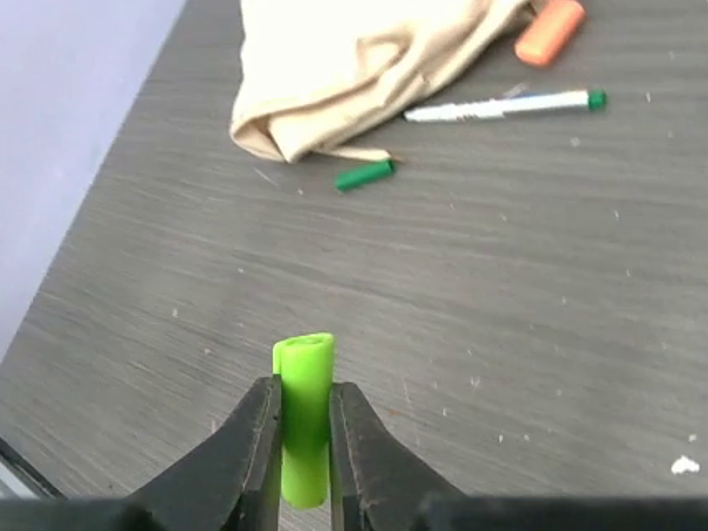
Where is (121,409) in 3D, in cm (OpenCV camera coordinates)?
(-18.3, 11.3, 49.4)

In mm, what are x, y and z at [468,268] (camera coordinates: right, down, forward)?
(66, 2, 380)

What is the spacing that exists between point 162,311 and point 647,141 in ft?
1.19

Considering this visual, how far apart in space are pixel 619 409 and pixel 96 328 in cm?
43.0

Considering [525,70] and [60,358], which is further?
[60,358]

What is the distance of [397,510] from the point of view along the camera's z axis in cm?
7.4

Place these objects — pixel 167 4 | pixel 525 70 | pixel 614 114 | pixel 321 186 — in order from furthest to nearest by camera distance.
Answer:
pixel 167 4 → pixel 321 186 → pixel 525 70 → pixel 614 114

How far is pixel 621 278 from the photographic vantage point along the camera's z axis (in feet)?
1.09

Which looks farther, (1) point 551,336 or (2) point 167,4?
(2) point 167,4

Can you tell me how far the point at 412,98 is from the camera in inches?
17.47

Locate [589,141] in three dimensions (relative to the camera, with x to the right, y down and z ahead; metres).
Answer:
(0.130, -0.068, 0.374)

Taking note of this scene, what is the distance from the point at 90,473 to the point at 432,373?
0.29 metres

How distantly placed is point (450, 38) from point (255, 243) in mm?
195

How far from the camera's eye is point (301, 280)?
447 millimetres

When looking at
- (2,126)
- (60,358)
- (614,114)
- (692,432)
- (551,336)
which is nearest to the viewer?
(692,432)

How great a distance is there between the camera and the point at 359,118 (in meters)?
0.45

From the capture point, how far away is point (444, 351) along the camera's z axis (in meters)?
0.37

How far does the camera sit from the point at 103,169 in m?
0.66

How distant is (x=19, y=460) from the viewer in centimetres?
54.1

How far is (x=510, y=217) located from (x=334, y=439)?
29.3 centimetres

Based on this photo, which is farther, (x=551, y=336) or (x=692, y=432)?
(x=551, y=336)

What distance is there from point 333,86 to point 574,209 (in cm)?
17.8

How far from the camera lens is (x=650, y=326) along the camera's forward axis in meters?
0.31
